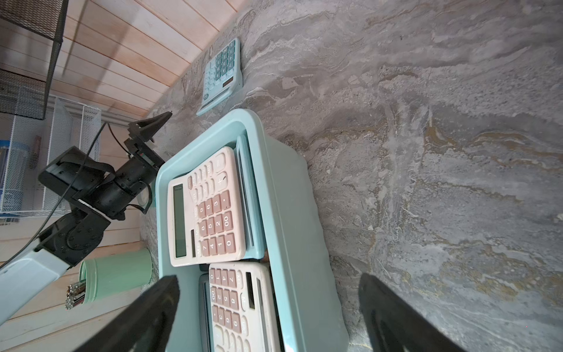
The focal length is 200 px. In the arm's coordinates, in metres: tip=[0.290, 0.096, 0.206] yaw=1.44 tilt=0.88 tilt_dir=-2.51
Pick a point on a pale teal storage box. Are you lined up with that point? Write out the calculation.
Pale teal storage box: pixel (292, 213)
Where the gripper would land if lowered vertically: (371, 234)
Offset right in the picture ≈ -0.051 m
Offset up in the picture ≈ 0.027 m
Picture right, in the arm's axes = (cos(yaw), sin(yaw)) = (cos(1.44), sin(1.44)) = (0.130, 0.991)
Picture up, in the arm's axes = (-sin(yaw), cos(yaw)) = (-0.991, 0.130)
Move = offset right * picture right + offset up * picture up = -0.051 * (0.130, 0.991) + 0.027 * (-0.991, 0.130) = (-0.033, -0.047) m
Target = tip + move = (0.290, 0.096) + (-0.033, -0.047) = (0.257, 0.049) m
Length of the move = sqrt((-0.033)^2 + (-0.047)^2) = 0.057 m
Lined up (within 0.02 m)? 0.057 >= 0.02, so no
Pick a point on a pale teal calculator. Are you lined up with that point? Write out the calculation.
Pale teal calculator: pixel (221, 76)
Where the gripper would land if lowered vertically: (371, 234)
Offset right in the picture ≈ -0.277 m
Offset up in the picture ≈ 0.290 m
Picture right, in the arm's axes = (cos(yaw), sin(yaw)) = (cos(1.44), sin(1.44)) = (0.130, 0.991)
Picture up, in the arm's axes = (-sin(yaw), cos(yaw)) = (-0.991, 0.130)
Move = offset right * picture right + offset up * picture up = -0.277 * (0.130, 0.991) + 0.290 * (-0.991, 0.130) = (-0.323, -0.237) m
Target = tip + move = (0.290, 0.096) + (-0.323, -0.237) = (-0.033, -0.141) m
Length of the move = sqrt((-0.323)^2 + (-0.237)^2) = 0.401 m
Lined up (within 0.02 m)? 0.401 >= 0.02, so no
